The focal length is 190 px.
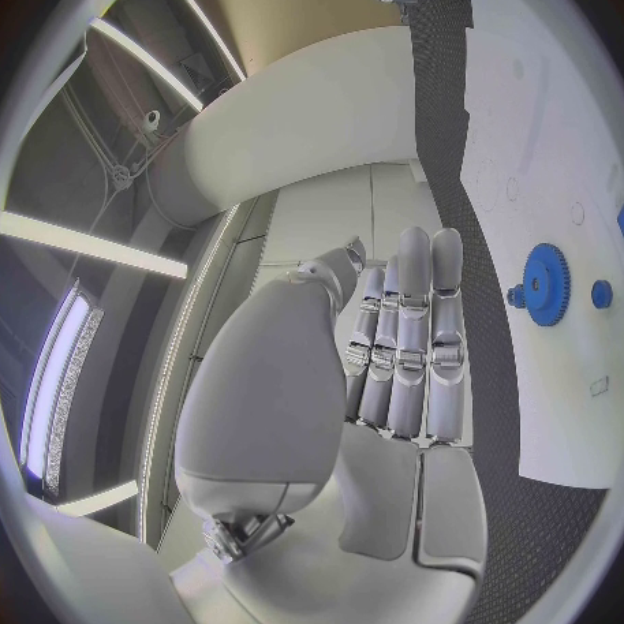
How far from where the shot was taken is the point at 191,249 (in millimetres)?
1748

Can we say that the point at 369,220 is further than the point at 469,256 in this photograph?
Yes

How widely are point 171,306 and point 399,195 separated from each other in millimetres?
2139

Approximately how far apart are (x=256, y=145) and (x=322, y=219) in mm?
664

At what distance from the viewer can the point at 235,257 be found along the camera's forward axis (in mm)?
2057

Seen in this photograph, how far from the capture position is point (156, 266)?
1.115 m

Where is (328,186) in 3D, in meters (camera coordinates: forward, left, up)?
(1.431, -0.131, 0.855)

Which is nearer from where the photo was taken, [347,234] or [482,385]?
[482,385]

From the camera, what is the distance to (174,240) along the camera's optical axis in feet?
5.729

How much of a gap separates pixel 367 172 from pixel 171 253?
213.6cm

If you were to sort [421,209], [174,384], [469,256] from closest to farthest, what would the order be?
[469,256]
[421,209]
[174,384]

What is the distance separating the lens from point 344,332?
932 millimetres

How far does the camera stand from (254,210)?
230.1 cm

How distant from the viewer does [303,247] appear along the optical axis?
1274 millimetres

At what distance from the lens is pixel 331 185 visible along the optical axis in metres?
1.428

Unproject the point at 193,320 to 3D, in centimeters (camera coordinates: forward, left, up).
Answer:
(167.4, 121.4, -6.4)

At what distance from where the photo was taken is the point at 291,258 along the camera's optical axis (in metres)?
1.274

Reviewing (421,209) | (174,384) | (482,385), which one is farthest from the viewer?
(174,384)

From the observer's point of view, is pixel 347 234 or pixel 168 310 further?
pixel 168 310

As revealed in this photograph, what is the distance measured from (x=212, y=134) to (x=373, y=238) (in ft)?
4.231

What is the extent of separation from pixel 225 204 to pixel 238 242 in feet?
1.992

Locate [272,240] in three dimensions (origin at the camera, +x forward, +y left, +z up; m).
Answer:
(1.397, 0.313, 0.446)

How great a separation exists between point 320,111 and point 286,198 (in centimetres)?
72.7
